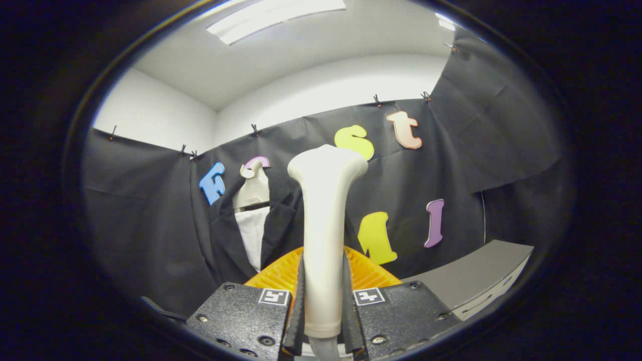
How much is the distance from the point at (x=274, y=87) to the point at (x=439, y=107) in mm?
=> That's roughly 1660 mm.
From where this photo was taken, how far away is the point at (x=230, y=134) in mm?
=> 1471 mm or so.
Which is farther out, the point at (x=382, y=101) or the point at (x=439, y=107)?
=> the point at (x=382, y=101)
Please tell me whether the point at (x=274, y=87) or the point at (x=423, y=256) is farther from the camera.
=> It's the point at (x=274, y=87).
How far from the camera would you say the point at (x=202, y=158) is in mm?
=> The depth is 974 mm.
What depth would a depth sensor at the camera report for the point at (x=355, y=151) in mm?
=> I'd say 834 mm.
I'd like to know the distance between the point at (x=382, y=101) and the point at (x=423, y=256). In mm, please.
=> 1119 mm or so.
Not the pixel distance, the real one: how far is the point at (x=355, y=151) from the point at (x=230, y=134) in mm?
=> Straight line: 1422 mm.
